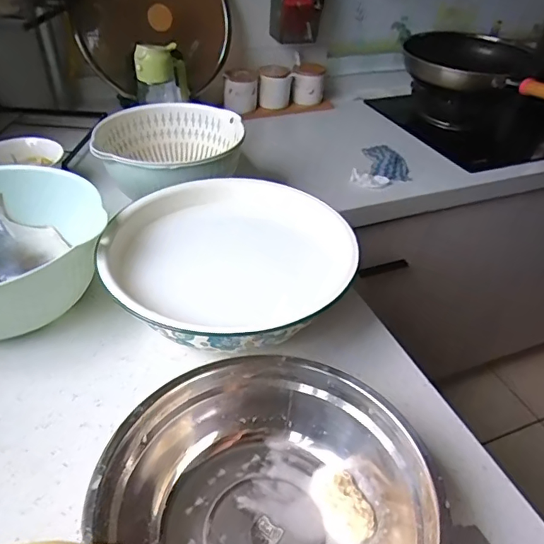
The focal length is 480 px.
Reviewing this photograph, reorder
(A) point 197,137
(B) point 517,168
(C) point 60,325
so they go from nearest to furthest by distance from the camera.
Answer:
(C) point 60,325, (A) point 197,137, (B) point 517,168

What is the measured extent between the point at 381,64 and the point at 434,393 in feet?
3.72

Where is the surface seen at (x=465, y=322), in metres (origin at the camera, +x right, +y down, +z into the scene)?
(0.573, 0.149, 1.430)

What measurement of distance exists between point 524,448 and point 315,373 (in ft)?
4.36

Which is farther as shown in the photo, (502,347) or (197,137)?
(502,347)

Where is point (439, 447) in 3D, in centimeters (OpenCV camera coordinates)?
(15.9, 16.7, 45.4)

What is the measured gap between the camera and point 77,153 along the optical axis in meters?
0.90

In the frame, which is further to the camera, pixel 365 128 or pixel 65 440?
pixel 365 128

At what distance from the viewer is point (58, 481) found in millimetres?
413

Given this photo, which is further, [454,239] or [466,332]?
[466,332]

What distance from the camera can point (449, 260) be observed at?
1204 millimetres

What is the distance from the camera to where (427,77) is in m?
1.13

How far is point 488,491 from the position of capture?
1.384 ft

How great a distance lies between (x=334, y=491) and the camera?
1.293 feet

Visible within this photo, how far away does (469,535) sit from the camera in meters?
0.39

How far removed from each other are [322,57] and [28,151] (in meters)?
0.82

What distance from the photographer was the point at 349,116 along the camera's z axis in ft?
4.14

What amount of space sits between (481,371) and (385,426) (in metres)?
1.34

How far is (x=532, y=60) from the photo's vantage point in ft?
4.25

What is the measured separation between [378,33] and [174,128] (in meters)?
0.76

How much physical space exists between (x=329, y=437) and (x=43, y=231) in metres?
0.46

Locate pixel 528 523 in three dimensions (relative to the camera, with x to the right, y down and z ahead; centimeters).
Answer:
(21.7, 21.3, 40.2)

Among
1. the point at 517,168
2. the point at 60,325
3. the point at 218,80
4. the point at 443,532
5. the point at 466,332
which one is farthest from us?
the point at 466,332
